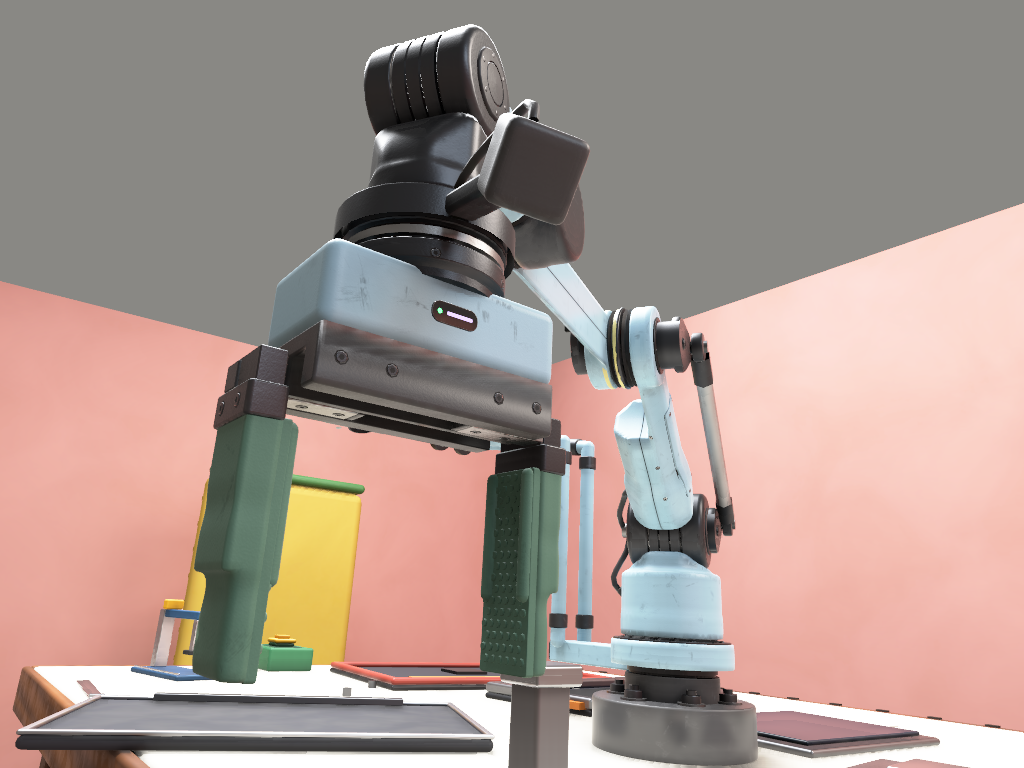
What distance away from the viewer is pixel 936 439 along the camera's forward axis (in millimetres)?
1854

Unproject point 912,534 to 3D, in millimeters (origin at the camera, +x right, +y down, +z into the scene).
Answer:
(1025, 385, 1849)

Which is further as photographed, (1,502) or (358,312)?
(1,502)

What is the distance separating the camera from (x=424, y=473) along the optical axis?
286.1cm

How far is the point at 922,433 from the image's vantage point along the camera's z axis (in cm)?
188.5

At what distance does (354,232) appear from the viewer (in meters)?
0.262

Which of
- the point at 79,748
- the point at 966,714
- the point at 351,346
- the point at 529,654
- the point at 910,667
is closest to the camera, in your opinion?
the point at 351,346

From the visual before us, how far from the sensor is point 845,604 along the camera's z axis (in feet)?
6.377

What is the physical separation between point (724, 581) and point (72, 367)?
2098mm

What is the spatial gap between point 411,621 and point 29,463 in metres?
1.357

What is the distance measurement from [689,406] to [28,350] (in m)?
2.082

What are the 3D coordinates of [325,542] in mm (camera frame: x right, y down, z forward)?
(-552, 469, 2138)

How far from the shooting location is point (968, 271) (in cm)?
188.4

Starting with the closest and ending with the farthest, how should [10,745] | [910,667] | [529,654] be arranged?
[529,654]
[910,667]
[10,745]

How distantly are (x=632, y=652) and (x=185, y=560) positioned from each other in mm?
1959

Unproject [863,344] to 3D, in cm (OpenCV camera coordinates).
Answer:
(100.6, -11.3, 206.7)

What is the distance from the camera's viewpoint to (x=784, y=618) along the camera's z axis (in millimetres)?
2071

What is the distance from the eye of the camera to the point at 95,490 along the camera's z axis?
2148mm

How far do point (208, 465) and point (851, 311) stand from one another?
2059mm

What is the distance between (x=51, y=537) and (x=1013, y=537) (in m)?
2.504

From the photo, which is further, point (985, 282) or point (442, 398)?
point (985, 282)

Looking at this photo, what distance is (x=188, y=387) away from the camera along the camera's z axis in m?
2.373

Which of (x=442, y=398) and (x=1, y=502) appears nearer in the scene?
(x=442, y=398)
